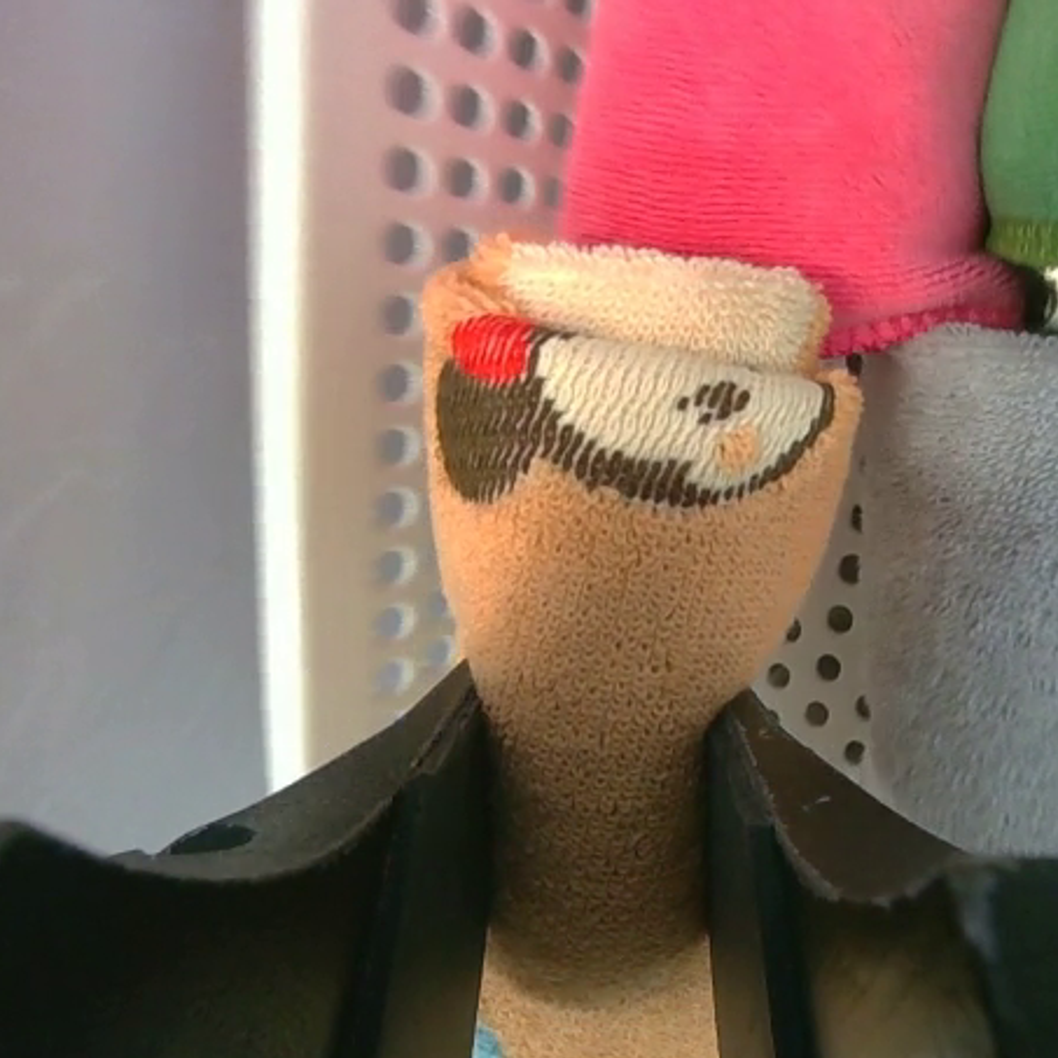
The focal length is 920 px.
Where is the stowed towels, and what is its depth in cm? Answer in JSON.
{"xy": [788, 141], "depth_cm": 12.2}
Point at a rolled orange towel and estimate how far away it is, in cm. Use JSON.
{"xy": [636, 538], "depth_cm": 10.3}
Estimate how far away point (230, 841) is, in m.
0.072
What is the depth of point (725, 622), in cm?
11.0
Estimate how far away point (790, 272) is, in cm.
10.8
